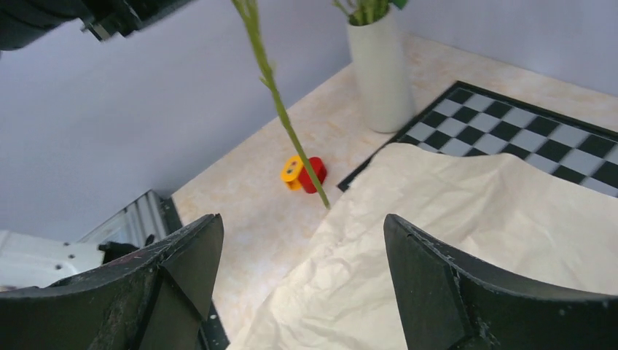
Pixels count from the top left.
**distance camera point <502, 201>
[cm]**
around 39.4 centimetres

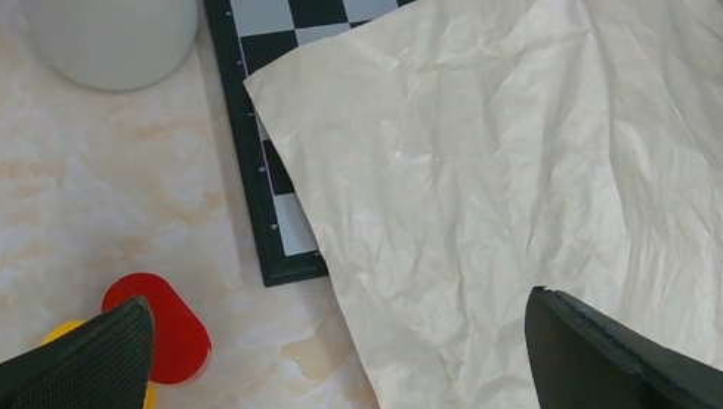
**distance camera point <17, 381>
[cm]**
around 9.0 centimetres

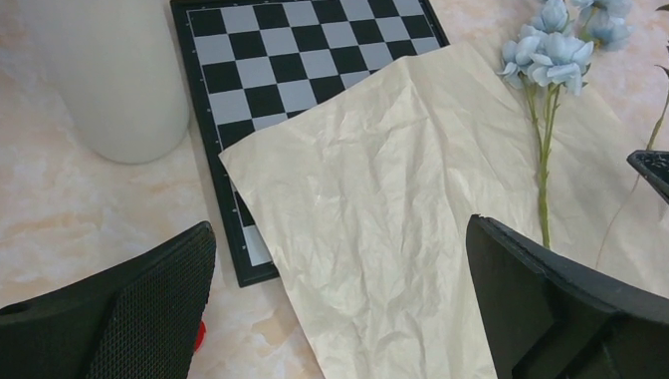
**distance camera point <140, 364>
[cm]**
around 9.5 centimetres

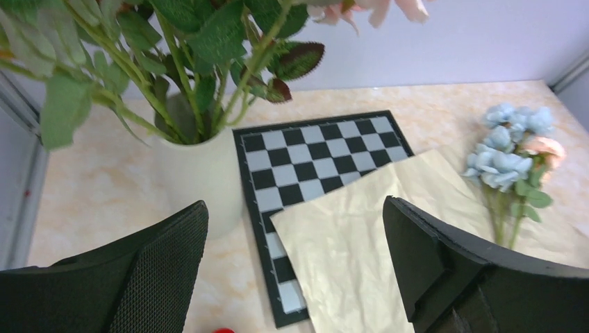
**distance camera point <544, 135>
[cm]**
around 54.3 centimetres

